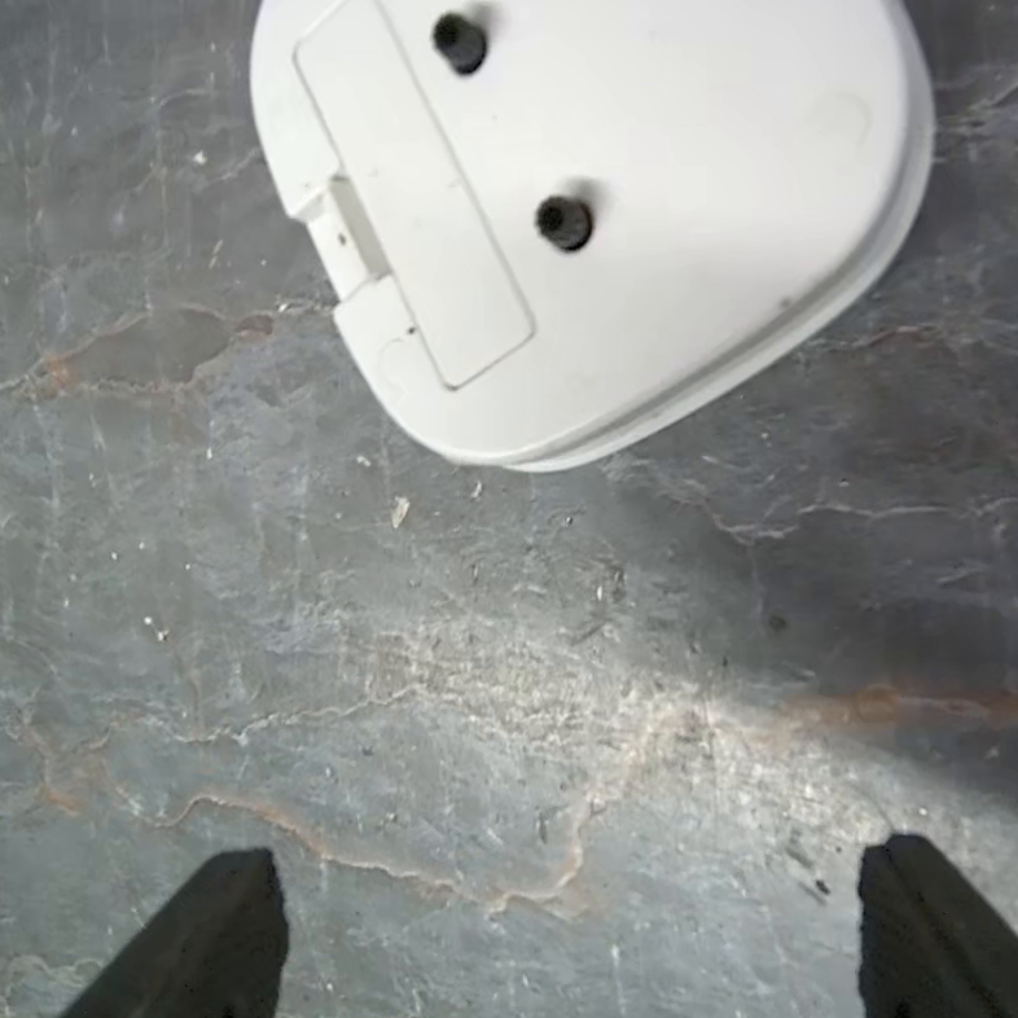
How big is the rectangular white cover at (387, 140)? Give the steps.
Actual span ≈ 6.0 cm
Endpoints: (329, 12), (492, 366)
Apparent span = √((492 - 329)² + (366 - 12)²) = 390 px
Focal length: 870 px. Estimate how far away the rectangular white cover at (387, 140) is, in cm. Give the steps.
Distance from the camera = focal length × actual span / apparent span = 870 × 6.0 / 390 = 13.4 cm
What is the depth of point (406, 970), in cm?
18.4
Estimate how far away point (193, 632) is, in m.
0.204
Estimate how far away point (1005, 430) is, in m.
0.138
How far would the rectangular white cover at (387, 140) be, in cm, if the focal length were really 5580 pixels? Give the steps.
Distance from the camera = focal length × actual span / apparent span = 5580 × 6.0 / 390 = 85.8 cm
